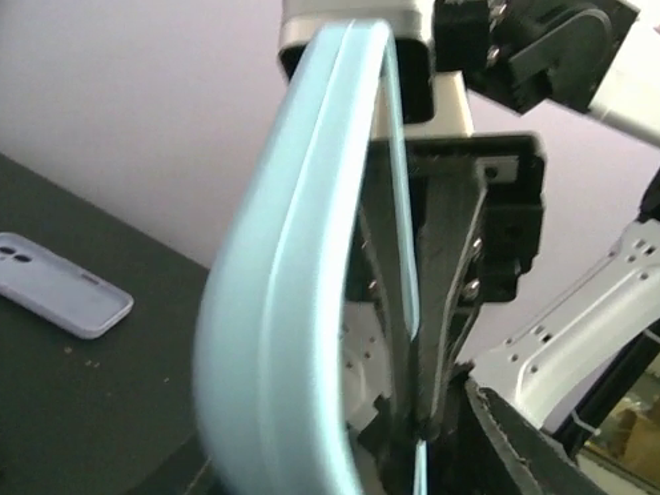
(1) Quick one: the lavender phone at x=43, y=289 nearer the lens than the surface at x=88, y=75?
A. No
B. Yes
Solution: B
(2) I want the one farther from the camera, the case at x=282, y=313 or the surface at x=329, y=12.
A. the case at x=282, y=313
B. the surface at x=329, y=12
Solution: B
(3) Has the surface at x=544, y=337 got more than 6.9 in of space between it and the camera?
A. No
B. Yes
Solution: B
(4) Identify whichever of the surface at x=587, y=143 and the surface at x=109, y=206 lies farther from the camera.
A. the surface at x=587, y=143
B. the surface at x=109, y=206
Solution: B
